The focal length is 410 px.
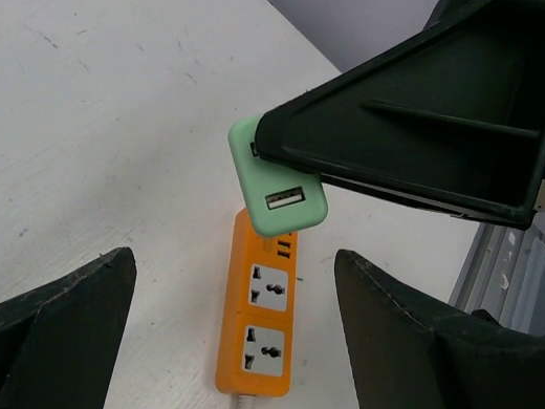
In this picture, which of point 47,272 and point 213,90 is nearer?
point 47,272

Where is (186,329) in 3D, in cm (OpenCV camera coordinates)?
(-6.8, 9.8, 31.7)

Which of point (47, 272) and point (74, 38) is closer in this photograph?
point (47, 272)

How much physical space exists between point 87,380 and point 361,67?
117 millimetres

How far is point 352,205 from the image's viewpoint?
17.95 inches

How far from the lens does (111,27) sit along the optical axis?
401 millimetres

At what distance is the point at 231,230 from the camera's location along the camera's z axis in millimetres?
372

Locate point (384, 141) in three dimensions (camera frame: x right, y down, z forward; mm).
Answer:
(33, -19, 126)

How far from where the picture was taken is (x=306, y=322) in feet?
1.215

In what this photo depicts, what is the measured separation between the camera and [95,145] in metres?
0.343

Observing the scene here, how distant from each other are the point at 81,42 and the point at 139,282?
23.5cm

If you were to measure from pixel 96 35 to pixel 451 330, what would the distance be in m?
0.417

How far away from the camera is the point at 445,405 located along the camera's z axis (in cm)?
6.6

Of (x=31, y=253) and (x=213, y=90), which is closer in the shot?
(x=31, y=253)

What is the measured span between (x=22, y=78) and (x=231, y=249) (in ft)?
0.755

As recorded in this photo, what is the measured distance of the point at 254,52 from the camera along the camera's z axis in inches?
18.96

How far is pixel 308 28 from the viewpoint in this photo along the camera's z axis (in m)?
0.584

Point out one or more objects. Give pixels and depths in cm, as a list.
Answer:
- plug (279, 181): 13.2 cm
- strip (258, 315): 31.7 cm
